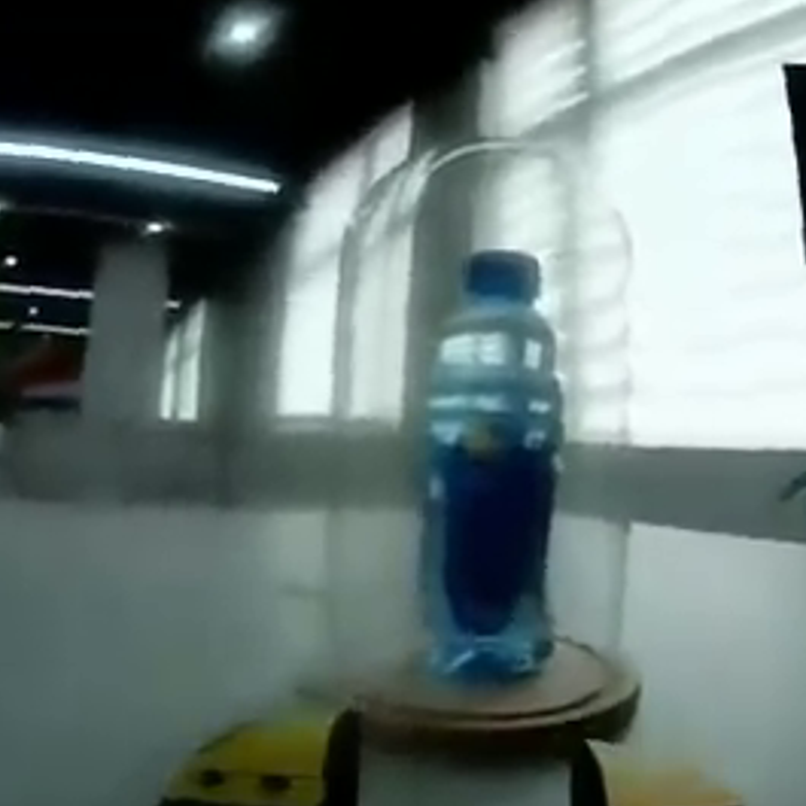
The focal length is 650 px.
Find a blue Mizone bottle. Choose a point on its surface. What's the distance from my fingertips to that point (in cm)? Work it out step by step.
Where the fingertips would meet: at (472, 695), depth: about 12.4 cm
Blue Mizone bottle: at (491, 387), depth: about 29.7 cm
Ahead = object depth - fingertip depth = 29.7 - 12.4 = 17.3 cm
Right of the fingertips: about 0.5 cm
Down from the fingertips: about -7.8 cm
Distance = sqrt(ahead^2 + right^2 + down^2) = sqrt(17.3^2 + 0.5^2 + (-7.8)^2) = 19.0 cm
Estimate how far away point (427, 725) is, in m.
0.244
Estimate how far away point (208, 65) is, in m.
2.721
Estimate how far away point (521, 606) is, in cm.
30.2
